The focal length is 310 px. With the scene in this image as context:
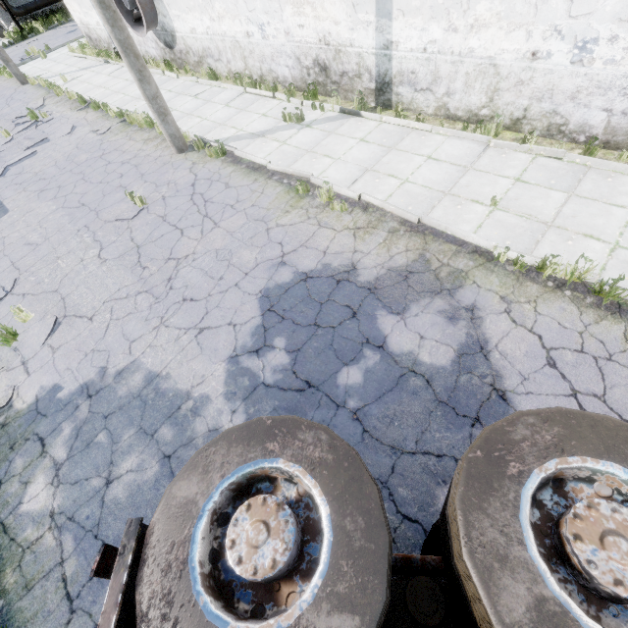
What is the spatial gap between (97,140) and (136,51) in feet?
16.8

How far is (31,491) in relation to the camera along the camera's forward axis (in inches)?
184

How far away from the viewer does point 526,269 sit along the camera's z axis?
5.30 m

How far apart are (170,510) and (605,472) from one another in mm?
2226

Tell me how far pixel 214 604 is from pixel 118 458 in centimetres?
421

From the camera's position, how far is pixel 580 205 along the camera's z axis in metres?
5.86

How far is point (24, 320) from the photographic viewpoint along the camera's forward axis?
6.70 metres

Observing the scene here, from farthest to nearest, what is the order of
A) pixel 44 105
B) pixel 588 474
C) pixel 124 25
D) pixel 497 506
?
pixel 44 105, pixel 124 25, pixel 588 474, pixel 497 506

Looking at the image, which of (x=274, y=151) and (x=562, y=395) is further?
(x=274, y=151)

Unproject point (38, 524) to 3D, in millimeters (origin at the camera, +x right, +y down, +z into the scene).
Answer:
(-3838, 2935, 4379)

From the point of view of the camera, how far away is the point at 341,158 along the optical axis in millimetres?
8125

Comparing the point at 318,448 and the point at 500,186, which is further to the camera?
the point at 500,186

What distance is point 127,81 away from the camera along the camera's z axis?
14930 mm

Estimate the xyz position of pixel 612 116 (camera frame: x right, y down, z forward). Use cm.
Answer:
(587, -389, 617)

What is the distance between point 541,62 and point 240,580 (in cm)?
937

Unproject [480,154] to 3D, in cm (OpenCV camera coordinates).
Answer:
(383, -367, 722)

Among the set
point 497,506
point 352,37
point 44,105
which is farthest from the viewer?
point 44,105

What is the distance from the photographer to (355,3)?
779 centimetres

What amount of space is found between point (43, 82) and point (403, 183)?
70.0 feet

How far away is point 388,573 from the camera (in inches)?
54.6

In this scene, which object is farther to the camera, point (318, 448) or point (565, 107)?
point (565, 107)

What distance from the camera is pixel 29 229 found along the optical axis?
350 inches

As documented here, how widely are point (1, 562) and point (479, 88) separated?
12.2 m
